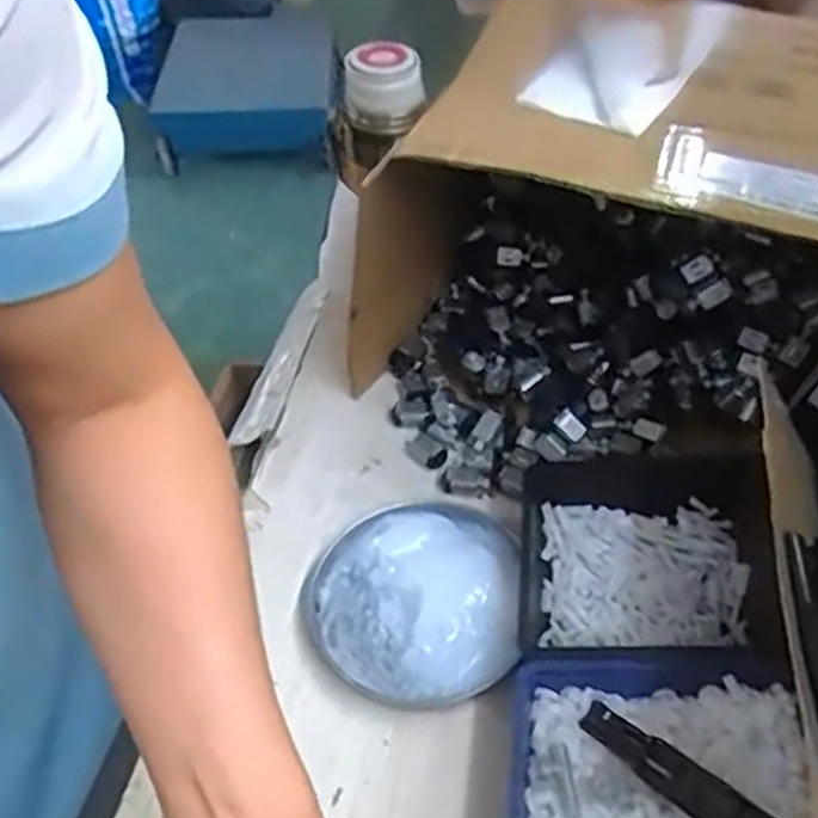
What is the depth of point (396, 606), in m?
0.54
